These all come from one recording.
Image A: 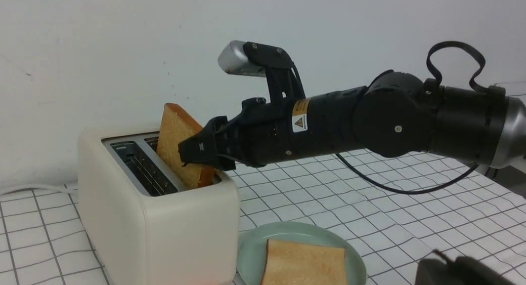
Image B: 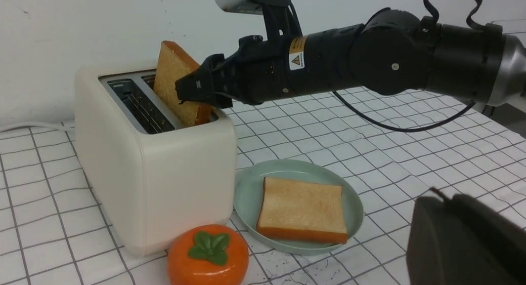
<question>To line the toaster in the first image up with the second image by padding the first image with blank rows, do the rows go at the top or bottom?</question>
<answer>bottom</answer>
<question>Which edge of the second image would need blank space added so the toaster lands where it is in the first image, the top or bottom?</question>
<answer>top</answer>
